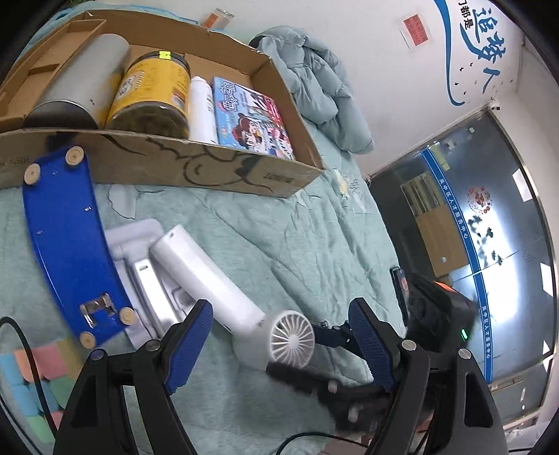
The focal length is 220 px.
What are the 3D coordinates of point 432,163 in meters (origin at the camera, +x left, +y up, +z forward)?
(-1.804, 0.931, 1.924)

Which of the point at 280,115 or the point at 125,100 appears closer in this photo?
the point at 125,100

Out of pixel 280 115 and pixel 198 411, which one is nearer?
pixel 198 411

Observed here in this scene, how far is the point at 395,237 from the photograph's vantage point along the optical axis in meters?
2.34

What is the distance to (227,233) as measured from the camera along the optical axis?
23.3 centimetres

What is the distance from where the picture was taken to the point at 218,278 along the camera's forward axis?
0.548ft

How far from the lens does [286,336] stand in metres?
0.17

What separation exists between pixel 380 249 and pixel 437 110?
1957 mm

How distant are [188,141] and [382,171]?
8.850 ft

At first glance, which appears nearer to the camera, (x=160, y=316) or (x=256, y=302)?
(x=160, y=316)

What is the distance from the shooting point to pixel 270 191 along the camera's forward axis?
29.3cm

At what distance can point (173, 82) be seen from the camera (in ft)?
0.47

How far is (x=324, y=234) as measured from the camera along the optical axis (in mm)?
360

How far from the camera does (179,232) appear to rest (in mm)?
158

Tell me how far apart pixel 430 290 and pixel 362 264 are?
0.30 m

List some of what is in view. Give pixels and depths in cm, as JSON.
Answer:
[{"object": "grey holder", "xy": [140, 244], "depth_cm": 15.3}, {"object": "jar", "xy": [154, 94], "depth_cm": 12.5}, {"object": "bottle", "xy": [201, 104], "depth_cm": 21.3}, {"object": "dryer", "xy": [223, 291], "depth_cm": 16.5}, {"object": "bedspread", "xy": [280, 227], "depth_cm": 29.4}, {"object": "book", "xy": [251, 119], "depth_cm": 28.3}]

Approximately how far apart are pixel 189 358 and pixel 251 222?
201 mm

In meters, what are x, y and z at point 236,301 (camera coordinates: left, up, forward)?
(0.034, -0.048, 0.169)
